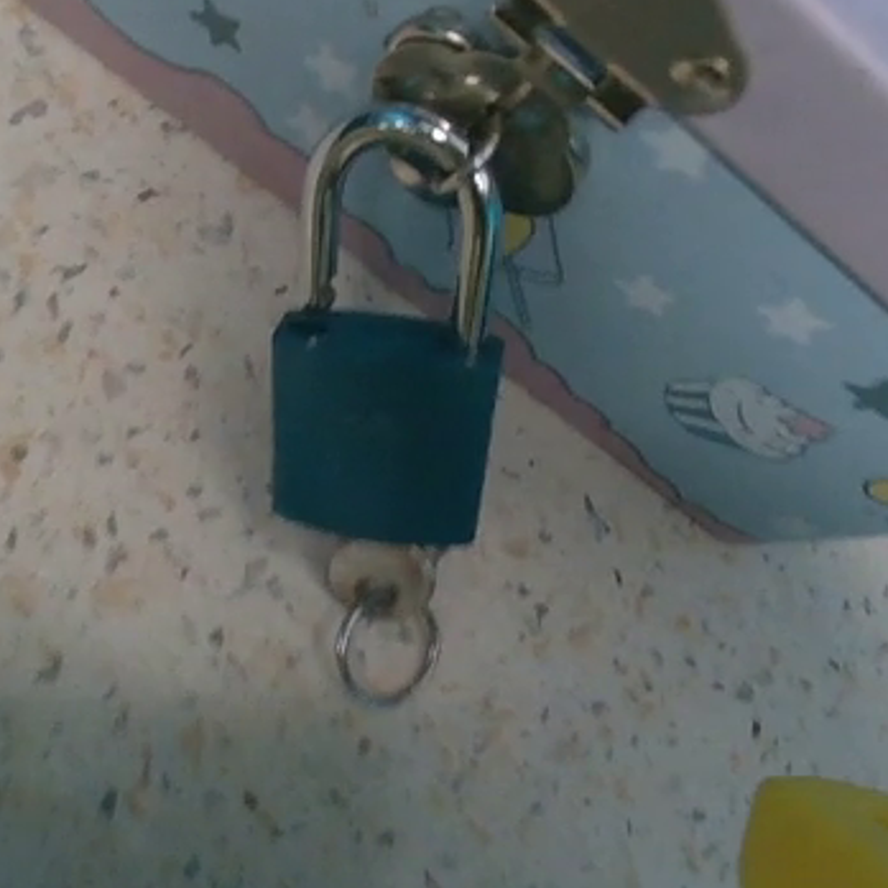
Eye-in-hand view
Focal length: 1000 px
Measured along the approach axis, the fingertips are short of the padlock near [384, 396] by 1.2 in.
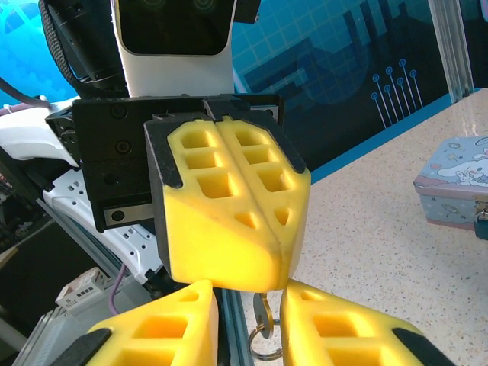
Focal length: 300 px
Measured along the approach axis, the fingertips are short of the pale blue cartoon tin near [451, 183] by 11.6 in.
